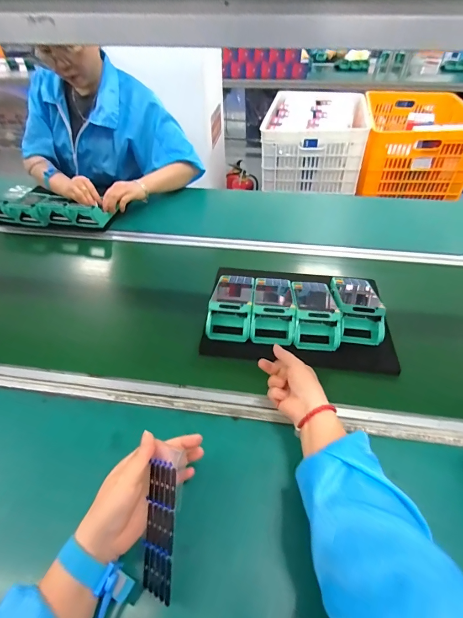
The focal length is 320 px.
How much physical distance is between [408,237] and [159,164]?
3.836 feet

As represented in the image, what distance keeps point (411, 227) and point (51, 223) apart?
147.9 cm

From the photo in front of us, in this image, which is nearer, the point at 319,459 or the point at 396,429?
the point at 319,459

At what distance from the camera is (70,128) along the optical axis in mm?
1000

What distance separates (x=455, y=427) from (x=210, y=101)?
73.23 inches

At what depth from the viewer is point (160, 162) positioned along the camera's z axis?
1007 mm

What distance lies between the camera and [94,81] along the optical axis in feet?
3.08

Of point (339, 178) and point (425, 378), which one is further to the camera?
point (339, 178)

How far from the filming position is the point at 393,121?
6.558 ft

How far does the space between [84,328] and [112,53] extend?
1.02 metres

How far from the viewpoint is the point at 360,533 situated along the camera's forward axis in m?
0.27

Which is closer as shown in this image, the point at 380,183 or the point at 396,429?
the point at 396,429

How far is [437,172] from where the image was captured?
4.974ft

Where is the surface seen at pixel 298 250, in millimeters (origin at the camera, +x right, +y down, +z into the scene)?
(176, -154, 836)

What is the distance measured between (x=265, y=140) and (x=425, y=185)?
816 millimetres

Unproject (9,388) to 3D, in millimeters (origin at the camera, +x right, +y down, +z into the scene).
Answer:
(-356, 127, 511)

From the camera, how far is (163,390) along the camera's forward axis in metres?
0.51

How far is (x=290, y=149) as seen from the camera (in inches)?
57.74

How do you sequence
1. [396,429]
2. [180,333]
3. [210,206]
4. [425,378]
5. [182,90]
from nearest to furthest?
1. [396,429]
2. [180,333]
3. [425,378]
4. [210,206]
5. [182,90]

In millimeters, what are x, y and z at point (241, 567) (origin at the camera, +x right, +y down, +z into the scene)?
(12, 292, 359)

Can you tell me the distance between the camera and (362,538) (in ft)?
0.88

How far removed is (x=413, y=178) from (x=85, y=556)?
1.84 m

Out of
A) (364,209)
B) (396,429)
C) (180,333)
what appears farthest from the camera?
(364,209)
